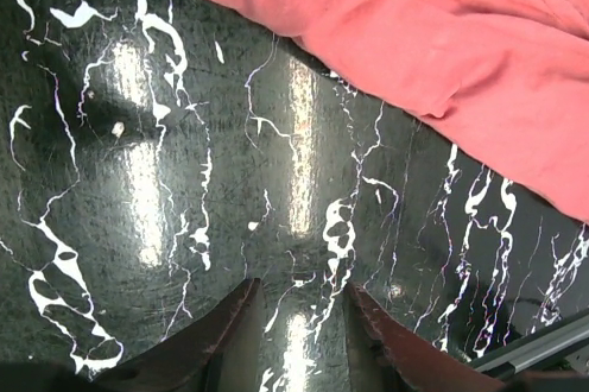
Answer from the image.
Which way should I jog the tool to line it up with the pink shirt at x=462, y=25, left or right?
From what I can see, right.

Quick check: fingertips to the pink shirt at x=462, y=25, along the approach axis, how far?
0.178m along the approach axis.

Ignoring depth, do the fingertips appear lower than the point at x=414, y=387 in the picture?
No.

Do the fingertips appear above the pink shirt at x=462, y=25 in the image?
No.

